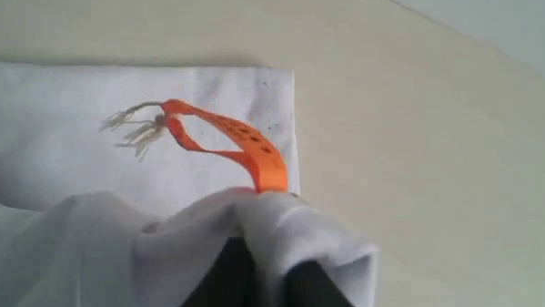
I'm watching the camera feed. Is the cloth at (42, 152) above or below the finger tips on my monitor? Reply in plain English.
The cloth at (42, 152) appears above the finger tips in the camera image.
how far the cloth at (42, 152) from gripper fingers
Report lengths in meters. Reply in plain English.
From the fingertips, the distance to the cloth at (42, 152) comes to 0.156 metres.
